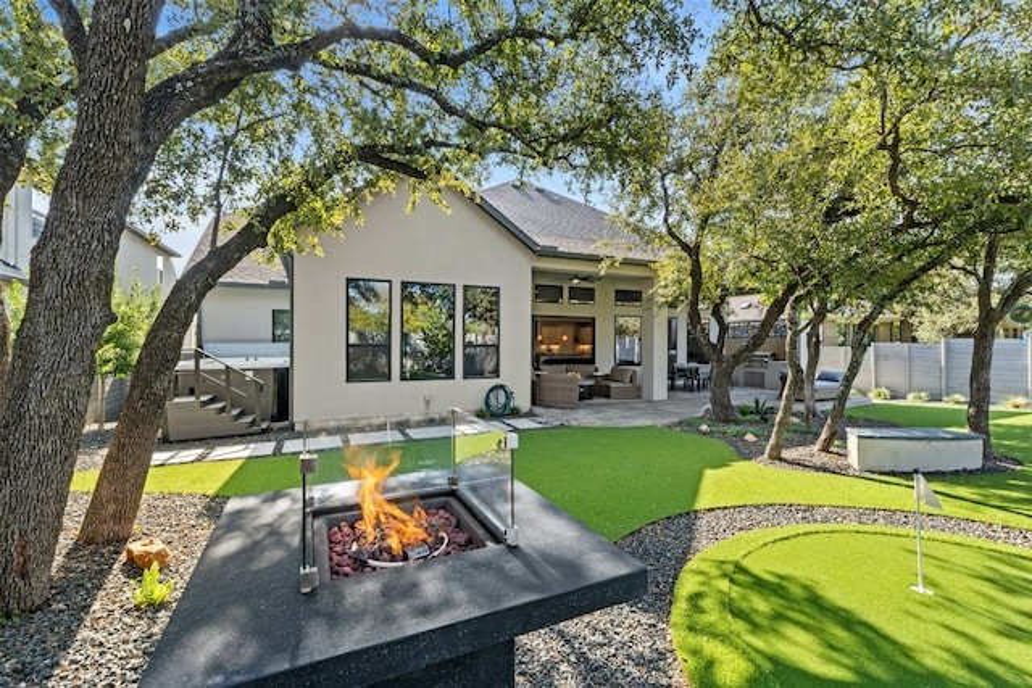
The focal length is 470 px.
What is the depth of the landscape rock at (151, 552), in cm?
394.5
